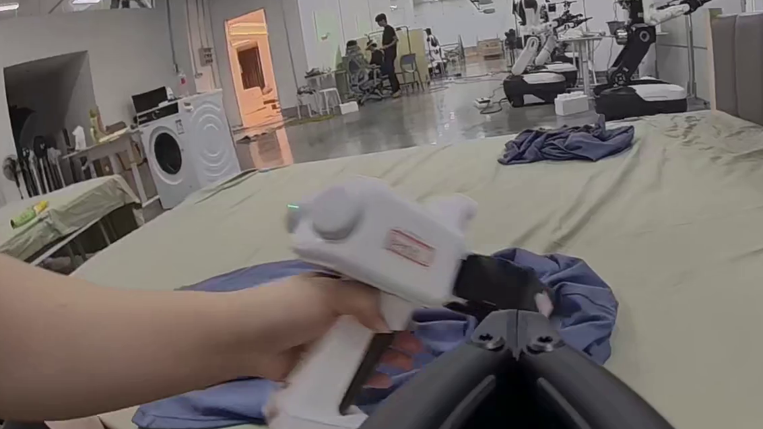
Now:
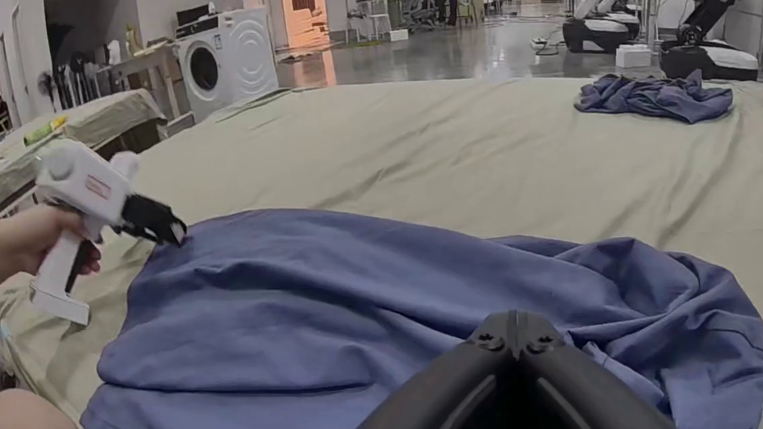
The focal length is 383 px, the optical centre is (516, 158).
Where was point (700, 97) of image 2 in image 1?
[604, 137]
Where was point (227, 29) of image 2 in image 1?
[187, 114]
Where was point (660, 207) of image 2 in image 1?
[552, 227]
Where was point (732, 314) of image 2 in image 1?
[578, 285]
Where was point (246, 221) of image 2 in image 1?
[245, 275]
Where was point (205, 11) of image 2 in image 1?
[162, 95]
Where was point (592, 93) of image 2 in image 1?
[512, 148]
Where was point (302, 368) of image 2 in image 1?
hidden
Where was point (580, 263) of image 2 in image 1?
hidden
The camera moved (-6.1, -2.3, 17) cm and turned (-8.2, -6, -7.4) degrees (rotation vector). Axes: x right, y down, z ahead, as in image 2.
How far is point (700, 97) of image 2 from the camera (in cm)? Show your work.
In image 1: (604, 137)
Lens distortion: too large to triangulate
Depth by eye ≈ 79.7 cm
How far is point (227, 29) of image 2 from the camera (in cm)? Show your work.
In image 1: (187, 114)
Lens distortion: too large to triangulate
Depth by eye ≈ 216.1 cm
